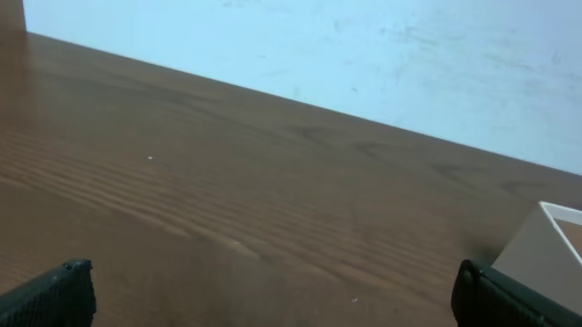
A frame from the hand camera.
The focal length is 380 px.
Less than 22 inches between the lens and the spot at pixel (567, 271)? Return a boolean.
true
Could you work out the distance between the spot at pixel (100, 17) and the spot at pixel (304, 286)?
21.3 inches
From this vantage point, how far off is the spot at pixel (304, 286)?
12.4 inches
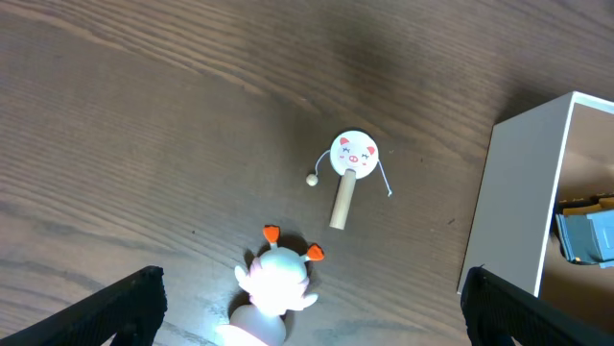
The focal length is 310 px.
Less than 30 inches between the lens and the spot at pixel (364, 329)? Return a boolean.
true
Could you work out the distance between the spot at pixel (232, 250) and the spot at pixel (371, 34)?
11.0 inches
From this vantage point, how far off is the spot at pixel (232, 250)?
12.3 inches
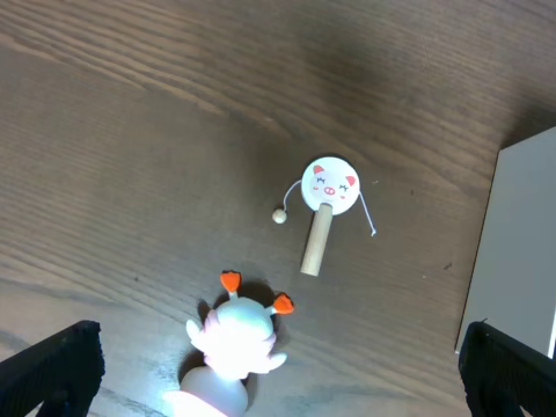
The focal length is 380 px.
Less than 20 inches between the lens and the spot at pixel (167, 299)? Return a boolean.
true
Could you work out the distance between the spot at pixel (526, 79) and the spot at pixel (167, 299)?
15.3 inches
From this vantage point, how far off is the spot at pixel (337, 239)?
12.9 inches
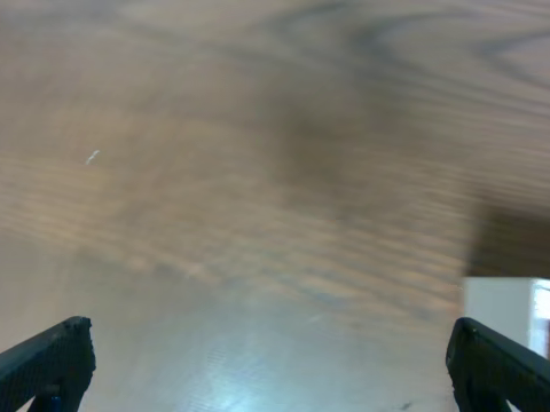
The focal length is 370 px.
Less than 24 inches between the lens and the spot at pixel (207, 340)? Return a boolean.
true
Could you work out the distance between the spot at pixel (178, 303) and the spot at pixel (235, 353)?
2.5 inches
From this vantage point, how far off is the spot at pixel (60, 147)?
14.0 inches
